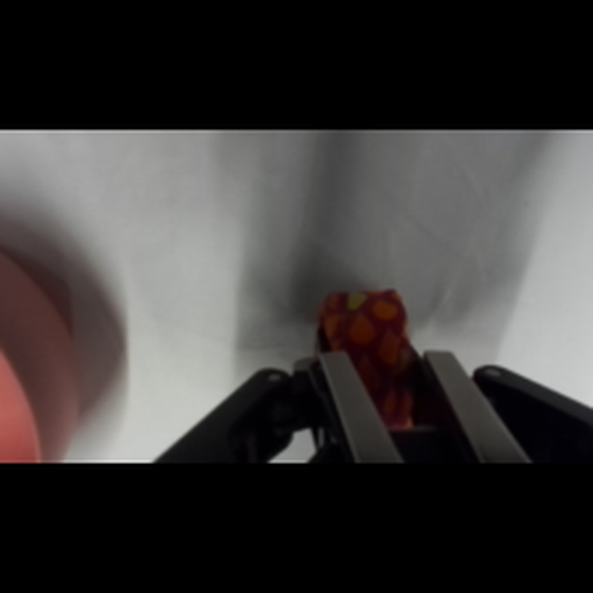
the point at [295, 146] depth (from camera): 14.0 centimeters
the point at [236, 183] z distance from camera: 14.4 centimeters
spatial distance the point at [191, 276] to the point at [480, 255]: 14.0 centimeters
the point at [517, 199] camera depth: 14.8 centimeters
